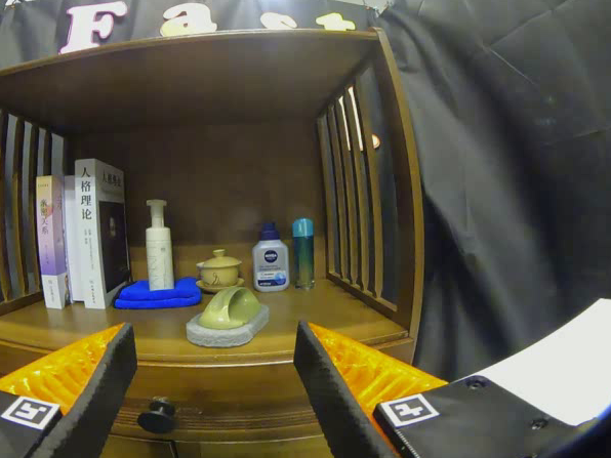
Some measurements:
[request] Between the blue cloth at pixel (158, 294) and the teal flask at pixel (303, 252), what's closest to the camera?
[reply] the blue cloth
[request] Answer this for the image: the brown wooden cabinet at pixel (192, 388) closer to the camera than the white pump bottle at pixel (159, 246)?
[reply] yep
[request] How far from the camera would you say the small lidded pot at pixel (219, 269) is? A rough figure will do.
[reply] 55 centimeters
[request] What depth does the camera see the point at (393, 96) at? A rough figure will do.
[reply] 33 centimeters
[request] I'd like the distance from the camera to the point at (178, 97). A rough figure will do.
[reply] 45 centimeters
